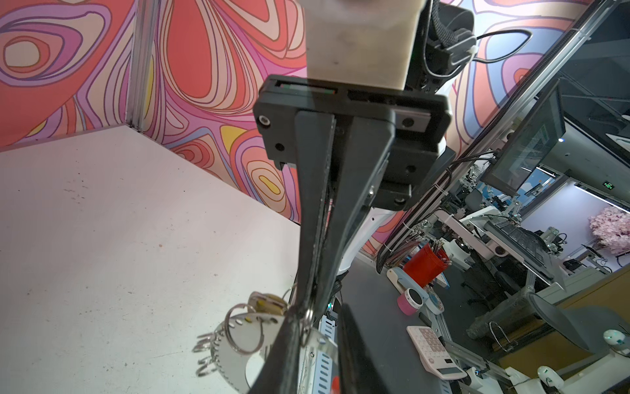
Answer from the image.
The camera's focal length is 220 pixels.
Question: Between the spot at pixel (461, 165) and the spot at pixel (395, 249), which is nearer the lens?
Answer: The spot at pixel (461, 165).

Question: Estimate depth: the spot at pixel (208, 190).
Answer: 0.703 m.

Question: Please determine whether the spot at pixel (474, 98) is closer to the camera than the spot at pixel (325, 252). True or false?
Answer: False.

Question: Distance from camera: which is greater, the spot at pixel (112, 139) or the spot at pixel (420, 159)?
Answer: The spot at pixel (112, 139).

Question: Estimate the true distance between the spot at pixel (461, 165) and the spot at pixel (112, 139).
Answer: 1.065 m.

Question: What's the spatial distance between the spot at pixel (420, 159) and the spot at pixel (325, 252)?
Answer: 0.076 m.

